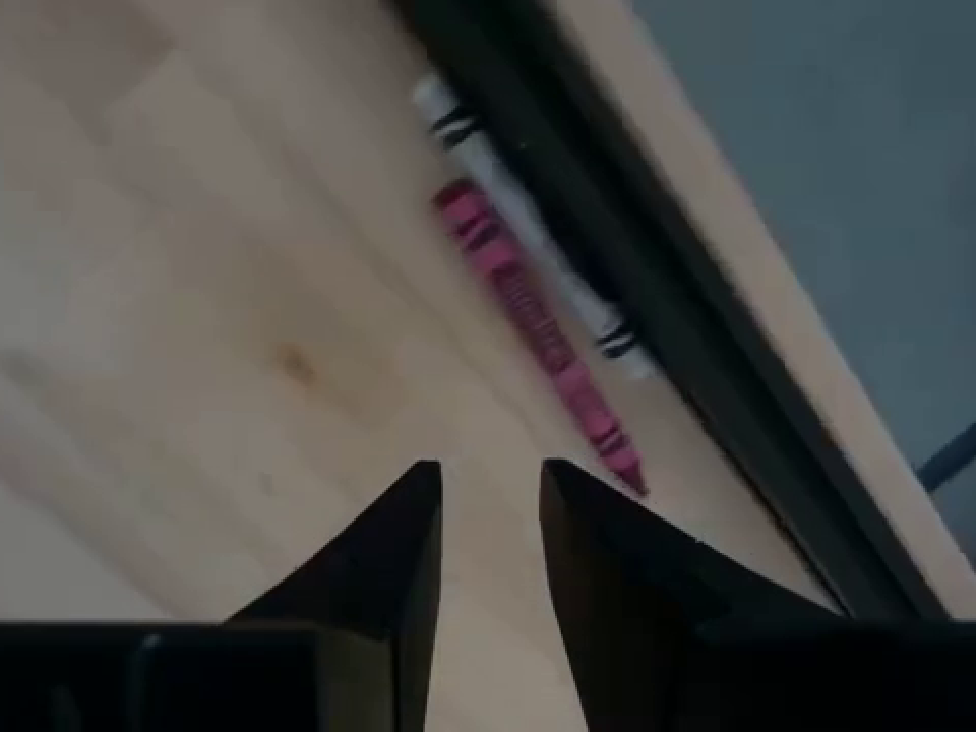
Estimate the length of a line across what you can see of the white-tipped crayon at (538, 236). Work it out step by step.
True size ≈ 8.3 cm
Endpoints: (419, 82), (645, 375)
Size in pixels = sqrt((645 - 419)^2 + (375 - 82)^2) = 370 px
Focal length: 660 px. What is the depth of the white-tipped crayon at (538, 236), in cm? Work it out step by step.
Distance from the camera = focal length * true size / size in pixels = 660 * 8.3 / 370 = 14.8 cm
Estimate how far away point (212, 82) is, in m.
0.132
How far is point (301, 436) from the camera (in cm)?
15.4
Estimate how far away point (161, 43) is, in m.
0.129
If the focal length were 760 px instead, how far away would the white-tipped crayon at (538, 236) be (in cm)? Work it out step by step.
Distance from the camera = focal length * true size / size in pixels = 760 * 8.3 / 370 = 17.0 cm
